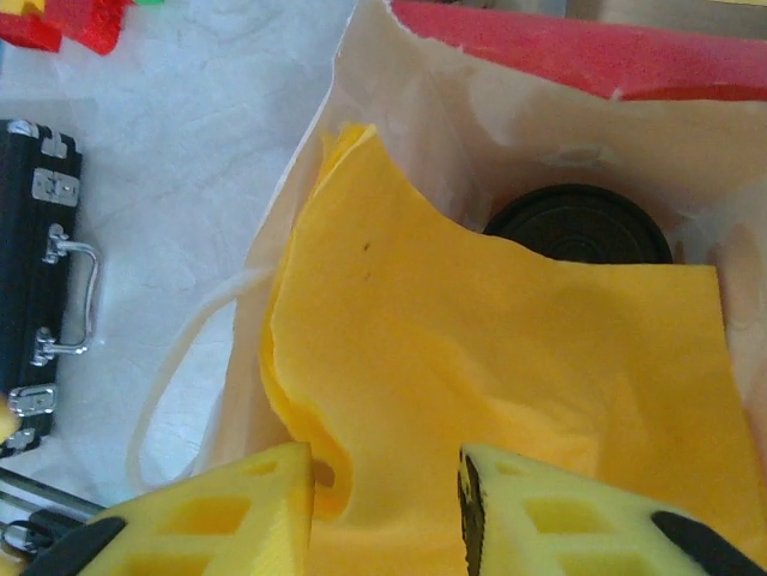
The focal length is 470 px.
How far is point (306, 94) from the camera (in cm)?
39.0
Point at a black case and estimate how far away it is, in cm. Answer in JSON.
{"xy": [48, 240], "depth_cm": 42.3}
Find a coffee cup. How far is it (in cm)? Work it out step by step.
Pixel: (578, 226)
Edge pixels: (495, 215), (660, 230)
Apparent size = √((660 - 495)² + (230 - 215)²) = 166 px
Real size ≈ 7.0 cm
Depth = focal length × real size / apparent size = 470 × 7.0 / 166 = 19.8 cm
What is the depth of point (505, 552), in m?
0.066
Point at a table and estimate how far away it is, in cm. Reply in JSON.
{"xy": [192, 144], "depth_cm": 42.1}
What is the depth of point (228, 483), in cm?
7.3
